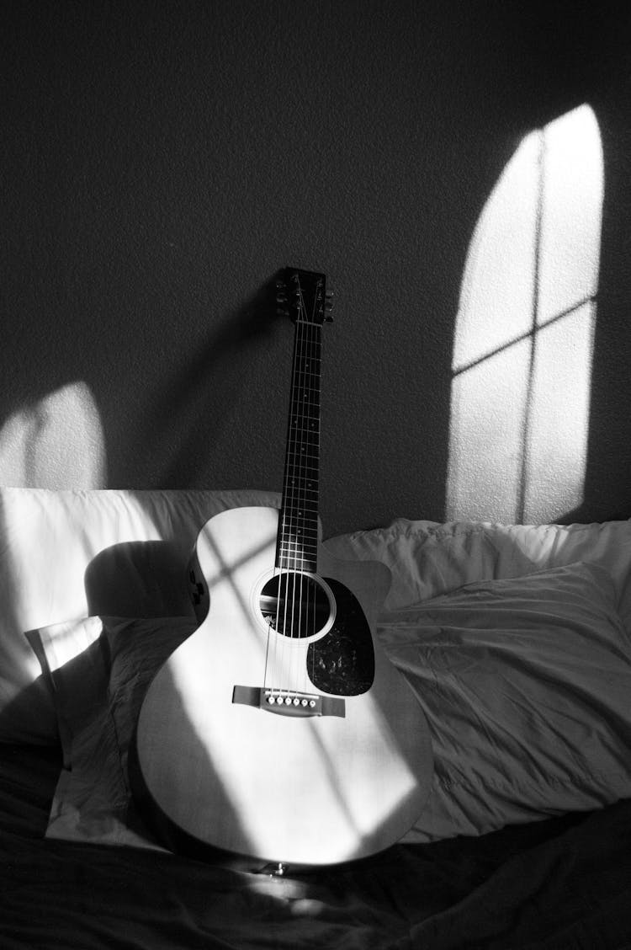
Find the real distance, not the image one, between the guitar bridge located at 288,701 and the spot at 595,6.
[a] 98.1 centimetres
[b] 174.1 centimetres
[b]

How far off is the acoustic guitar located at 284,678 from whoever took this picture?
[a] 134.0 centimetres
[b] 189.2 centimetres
[b]

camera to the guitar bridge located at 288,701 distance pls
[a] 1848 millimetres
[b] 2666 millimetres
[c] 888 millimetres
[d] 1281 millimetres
[a]

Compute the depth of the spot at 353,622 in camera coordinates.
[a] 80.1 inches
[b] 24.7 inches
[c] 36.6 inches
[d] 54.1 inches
[a]

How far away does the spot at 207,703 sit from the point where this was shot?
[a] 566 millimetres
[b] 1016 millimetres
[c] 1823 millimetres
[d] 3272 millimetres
[c]

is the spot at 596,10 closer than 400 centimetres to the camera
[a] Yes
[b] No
[a]

